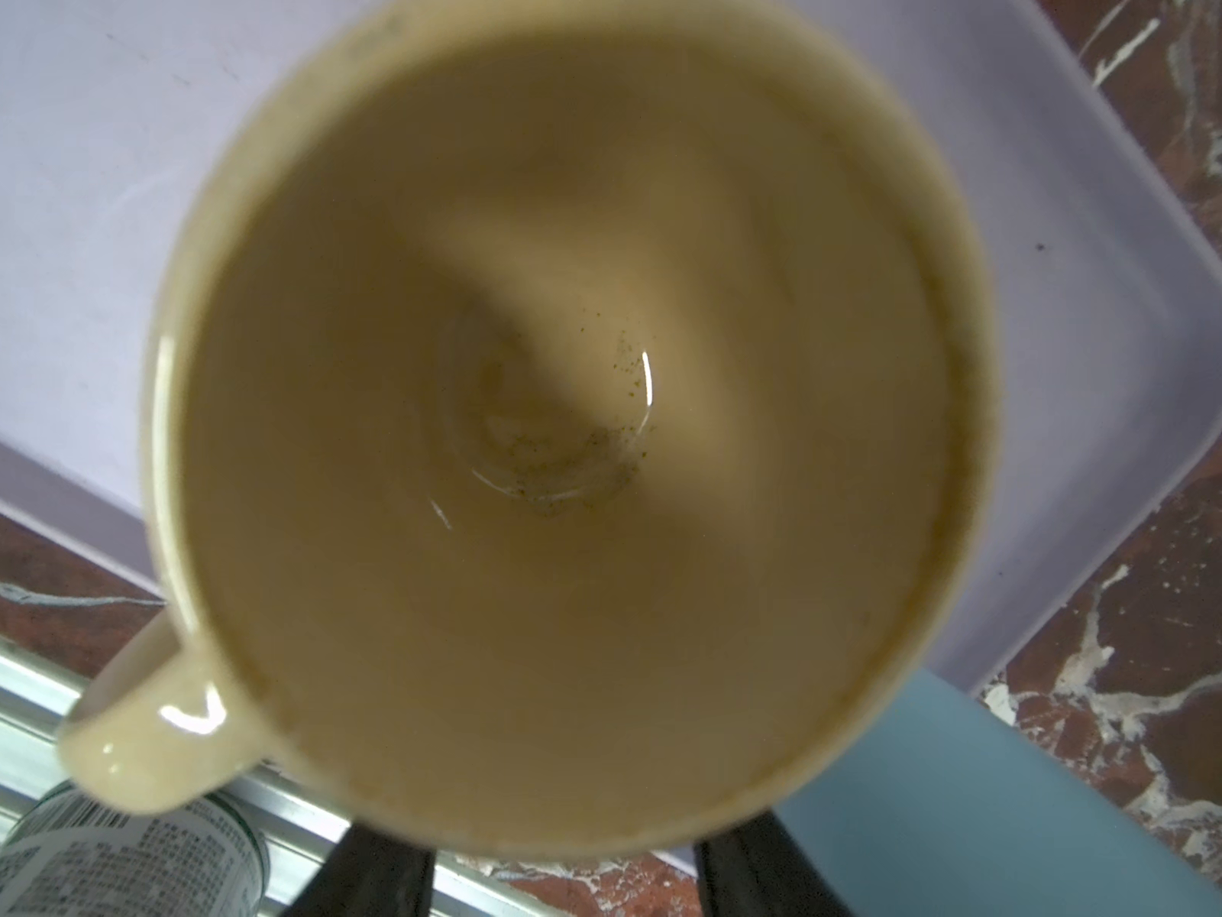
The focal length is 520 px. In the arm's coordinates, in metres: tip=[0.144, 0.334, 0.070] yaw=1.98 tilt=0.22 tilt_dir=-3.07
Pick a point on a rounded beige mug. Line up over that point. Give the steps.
Rounded beige mug: at (570, 399)
Going straight down, the gripper lands at: (536, 587)
Gap right in the picture: about 0.007 m
Gap up in the picture: about 0.055 m
Picture right, in the arm's axes = (cos(yaw), sin(yaw)) = (cos(1.98), sin(1.98)) = (-0.398, 0.917)
Picture up, in the arm's axes = (-sin(yaw), cos(yaw)) = (-0.917, -0.398)
Move = gap right * picture right + gap up * picture up = 0.007 * (-0.398, 0.917) + 0.055 * (-0.917, -0.398) = (-0.053, -0.015) m
Goal = tip + move = (0.144, 0.334) + (-0.053, -0.015) = (0.091, 0.319) m
Length of the move = sqrt((-0.053)^2 + (-0.015)^2) = 0.055 m
Already lined up (within 0.02 m)? 0.055 >= 0.02, so no
